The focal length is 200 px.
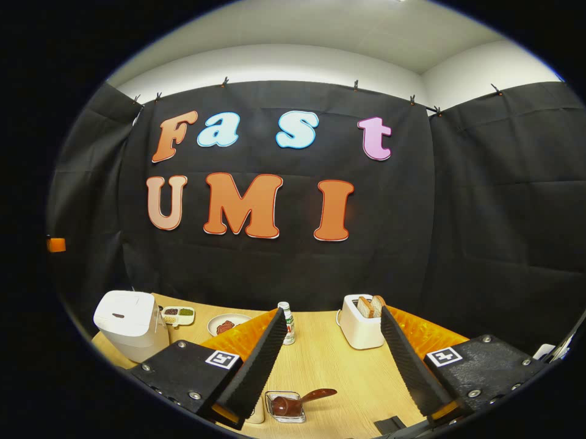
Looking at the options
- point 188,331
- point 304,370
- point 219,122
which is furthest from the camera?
point 219,122

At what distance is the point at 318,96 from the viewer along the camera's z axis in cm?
80.5

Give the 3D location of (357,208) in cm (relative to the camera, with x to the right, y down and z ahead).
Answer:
(28.4, -5.8, 83.8)

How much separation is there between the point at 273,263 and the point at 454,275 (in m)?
0.845

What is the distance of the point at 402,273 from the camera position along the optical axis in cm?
85.6

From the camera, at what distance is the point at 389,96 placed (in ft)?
2.675

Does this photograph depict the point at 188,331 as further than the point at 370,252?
No

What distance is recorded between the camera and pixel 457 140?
68.2cm

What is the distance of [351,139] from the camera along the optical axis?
823 mm

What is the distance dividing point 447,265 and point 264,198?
3.026 ft

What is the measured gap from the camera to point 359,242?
2.784ft

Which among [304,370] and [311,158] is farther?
[311,158]

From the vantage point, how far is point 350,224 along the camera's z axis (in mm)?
843

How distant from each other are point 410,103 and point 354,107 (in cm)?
40.6

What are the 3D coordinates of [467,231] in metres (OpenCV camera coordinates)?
(0.760, 0.056, 0.610)

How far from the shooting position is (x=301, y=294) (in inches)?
34.21

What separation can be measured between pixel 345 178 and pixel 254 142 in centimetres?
45.3
